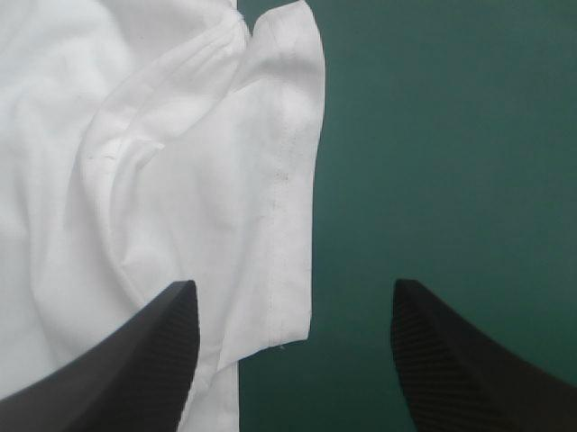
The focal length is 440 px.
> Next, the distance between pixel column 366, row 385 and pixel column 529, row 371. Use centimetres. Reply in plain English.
Roughly 18.6 cm in a straight line.
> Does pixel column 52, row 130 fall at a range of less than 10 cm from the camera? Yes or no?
No
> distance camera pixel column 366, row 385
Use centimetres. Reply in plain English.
Somewhere near 24.7 cm.
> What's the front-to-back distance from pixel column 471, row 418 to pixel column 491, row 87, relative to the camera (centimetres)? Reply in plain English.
Looks like 18.6 cm.
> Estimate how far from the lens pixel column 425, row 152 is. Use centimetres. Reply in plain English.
About 25.4 cm.
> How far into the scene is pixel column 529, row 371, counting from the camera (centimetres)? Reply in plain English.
Depth: 7.6 cm.
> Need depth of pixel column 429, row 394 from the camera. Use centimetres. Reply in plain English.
Close to 9.5 cm.
